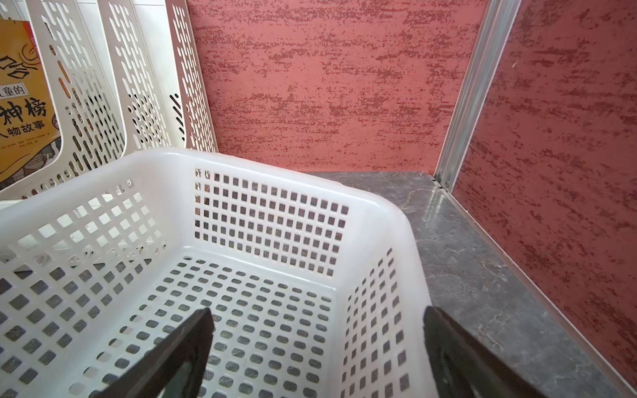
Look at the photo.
Say which is more distant from the camera: the point at (x=247, y=358) or the point at (x=529, y=220).
the point at (x=529, y=220)
Distance of the point at (x=175, y=98) relative to the point at (x=157, y=52) in inches? Roughly is fine.
3 inches
Straight-line distance, the point at (x=539, y=73) to the point at (x=281, y=344) in inches? Roughly is fine.
18 inches
Which is more close to camera, the point at (x=157, y=52) or the point at (x=281, y=344)?
the point at (x=281, y=344)
Depth reading at the point at (x=364, y=344) in inches? Roughly is fine.
6 inches
